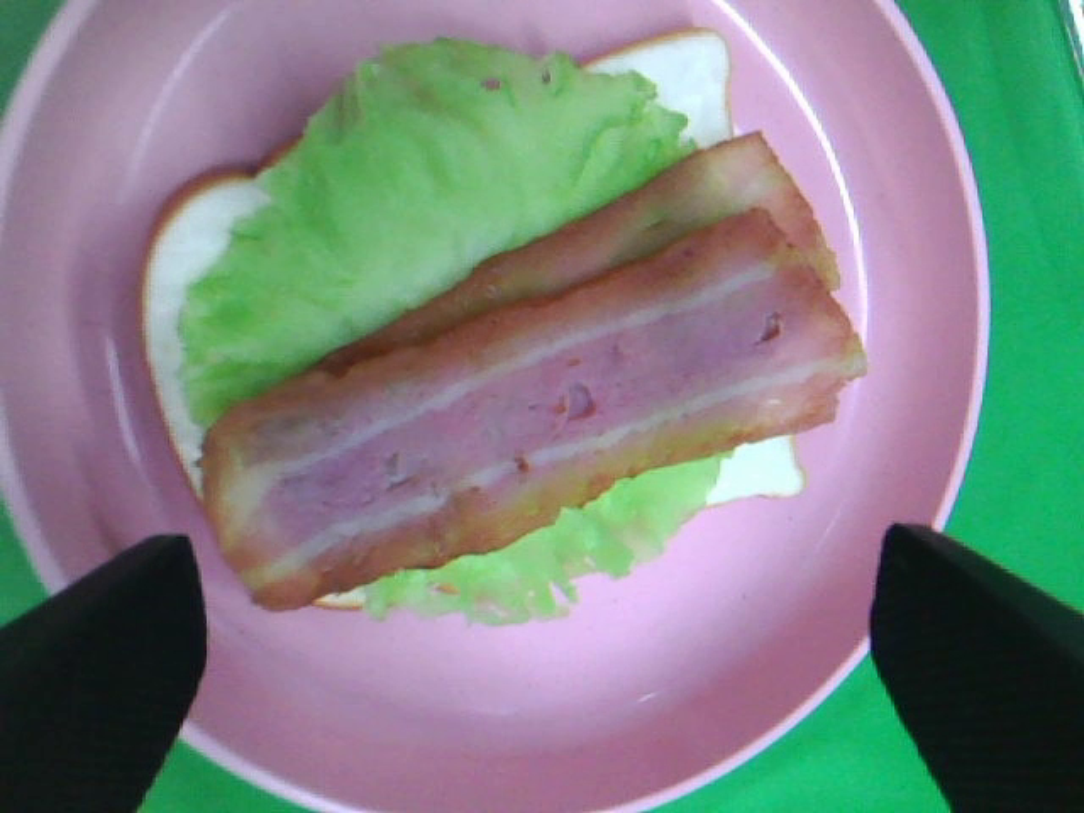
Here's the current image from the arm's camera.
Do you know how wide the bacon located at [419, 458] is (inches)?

1.7

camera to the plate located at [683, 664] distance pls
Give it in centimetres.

21.1

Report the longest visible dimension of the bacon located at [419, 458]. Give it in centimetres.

13.2

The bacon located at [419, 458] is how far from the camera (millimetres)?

164

